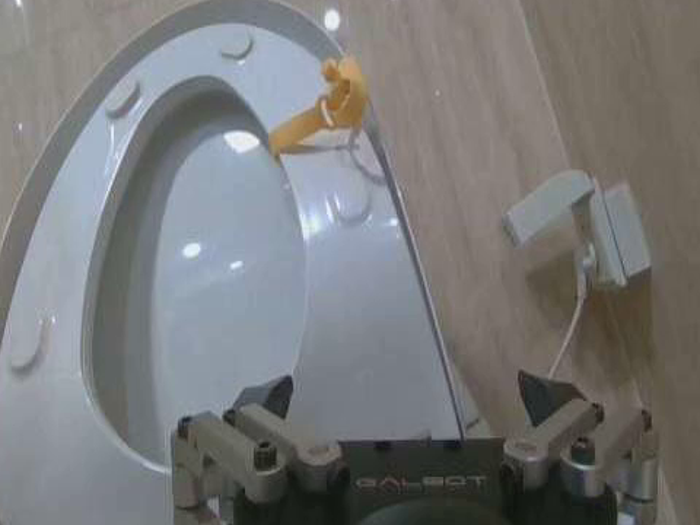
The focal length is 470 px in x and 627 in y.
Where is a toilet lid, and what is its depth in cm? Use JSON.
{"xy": [196, 267], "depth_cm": 47.2}
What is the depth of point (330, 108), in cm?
40.4
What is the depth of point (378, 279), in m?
0.366
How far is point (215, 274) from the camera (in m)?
0.467
